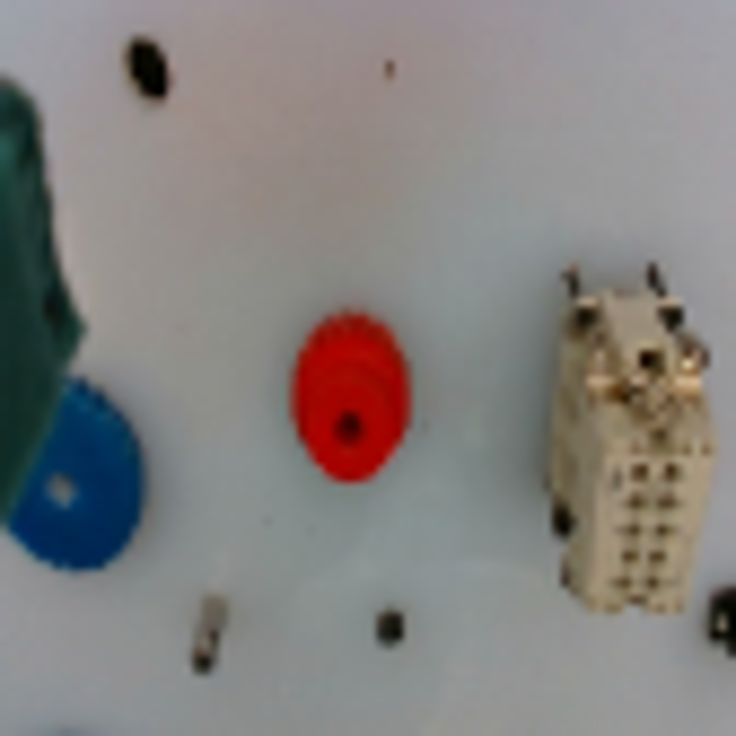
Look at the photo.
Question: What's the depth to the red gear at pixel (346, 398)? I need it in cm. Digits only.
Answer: 32.2

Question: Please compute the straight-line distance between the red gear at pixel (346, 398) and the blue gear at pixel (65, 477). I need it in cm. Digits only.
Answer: 18.5

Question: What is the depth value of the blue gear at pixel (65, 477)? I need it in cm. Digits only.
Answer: 36.9

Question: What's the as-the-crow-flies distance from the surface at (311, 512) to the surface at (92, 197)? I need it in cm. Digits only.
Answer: 21.8

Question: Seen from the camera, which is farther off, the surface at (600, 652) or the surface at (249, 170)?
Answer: surface at (600, 652)

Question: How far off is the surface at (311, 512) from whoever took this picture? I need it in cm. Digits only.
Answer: 37.5

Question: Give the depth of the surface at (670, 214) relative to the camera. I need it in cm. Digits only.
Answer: 31.3

